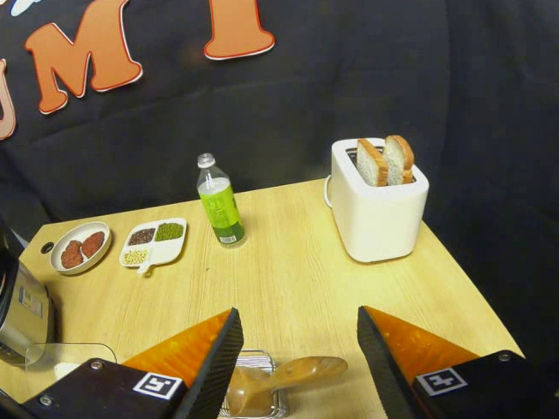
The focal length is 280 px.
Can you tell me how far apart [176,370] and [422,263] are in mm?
427

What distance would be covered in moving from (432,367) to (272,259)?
1.389ft

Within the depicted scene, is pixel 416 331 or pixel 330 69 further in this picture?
pixel 330 69

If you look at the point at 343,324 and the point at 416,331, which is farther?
the point at 343,324

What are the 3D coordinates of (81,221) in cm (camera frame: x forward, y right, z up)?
(72.4, -64.7, -5.7)

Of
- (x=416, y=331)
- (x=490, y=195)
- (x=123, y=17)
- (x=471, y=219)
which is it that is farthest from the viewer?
(x=471, y=219)

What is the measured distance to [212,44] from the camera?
48.7cm

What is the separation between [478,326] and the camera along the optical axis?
277 millimetres

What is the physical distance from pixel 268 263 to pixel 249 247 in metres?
0.065

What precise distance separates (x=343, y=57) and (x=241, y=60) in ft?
0.764

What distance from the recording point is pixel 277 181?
2.389 ft

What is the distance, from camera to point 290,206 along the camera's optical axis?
24.34 inches

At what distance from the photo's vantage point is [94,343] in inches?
13.73

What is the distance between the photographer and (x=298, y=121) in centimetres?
62.3

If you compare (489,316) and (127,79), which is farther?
(127,79)

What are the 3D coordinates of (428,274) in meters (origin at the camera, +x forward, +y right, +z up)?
(0.384, 0.236, -0.123)

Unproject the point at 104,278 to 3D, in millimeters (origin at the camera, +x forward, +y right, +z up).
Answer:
(495, -384, -178)

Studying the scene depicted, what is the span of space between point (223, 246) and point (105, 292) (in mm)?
282

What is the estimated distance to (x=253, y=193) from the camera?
69.9 cm

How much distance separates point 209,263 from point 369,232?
299 mm

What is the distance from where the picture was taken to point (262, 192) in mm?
696

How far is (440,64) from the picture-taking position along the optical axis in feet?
1.703

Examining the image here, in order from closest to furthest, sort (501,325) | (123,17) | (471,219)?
(501,325) → (123,17) → (471,219)
